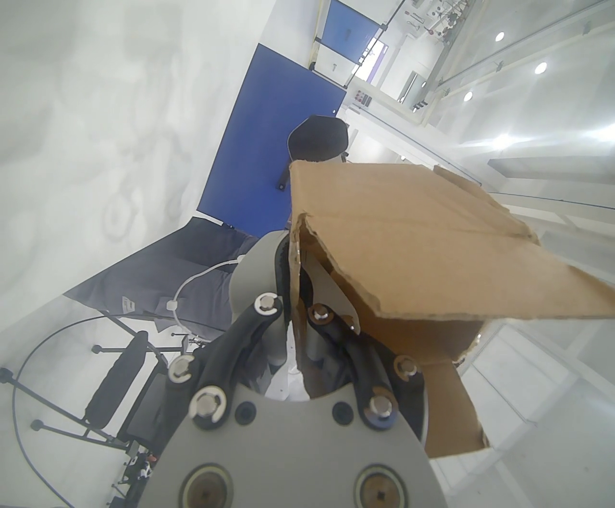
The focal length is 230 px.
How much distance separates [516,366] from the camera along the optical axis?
408.7 centimetres

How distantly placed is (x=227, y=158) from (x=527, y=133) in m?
6.19

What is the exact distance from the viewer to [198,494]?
0.04 meters

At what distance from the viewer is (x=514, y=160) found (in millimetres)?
4549

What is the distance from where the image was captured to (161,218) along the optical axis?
33.7 cm

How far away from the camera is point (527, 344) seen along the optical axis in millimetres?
3963

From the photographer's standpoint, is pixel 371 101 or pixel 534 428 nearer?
pixel 534 428

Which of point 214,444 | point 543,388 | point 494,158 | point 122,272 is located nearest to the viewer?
point 214,444

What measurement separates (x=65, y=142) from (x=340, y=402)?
0.714 ft

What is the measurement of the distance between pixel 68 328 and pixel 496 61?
7.36m

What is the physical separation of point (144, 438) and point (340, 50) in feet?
20.21

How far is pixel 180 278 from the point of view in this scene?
2.259ft

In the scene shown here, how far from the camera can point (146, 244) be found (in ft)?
1.07

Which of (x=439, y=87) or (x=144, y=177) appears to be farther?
(x=439, y=87)

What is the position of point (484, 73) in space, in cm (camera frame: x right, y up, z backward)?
(388.5, 377.9, -442.8)

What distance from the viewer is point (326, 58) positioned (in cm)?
481.0

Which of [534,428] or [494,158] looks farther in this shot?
[494,158]

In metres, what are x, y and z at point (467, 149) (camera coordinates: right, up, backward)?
(3.923, 2.421, -5.149)

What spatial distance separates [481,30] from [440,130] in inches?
83.69

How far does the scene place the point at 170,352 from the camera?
5.232 ft

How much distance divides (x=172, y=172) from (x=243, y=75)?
0.23 m

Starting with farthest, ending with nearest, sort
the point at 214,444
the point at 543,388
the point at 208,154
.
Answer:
the point at 543,388
the point at 208,154
the point at 214,444

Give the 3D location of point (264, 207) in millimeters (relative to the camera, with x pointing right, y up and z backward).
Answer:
(-86, 118, -580)
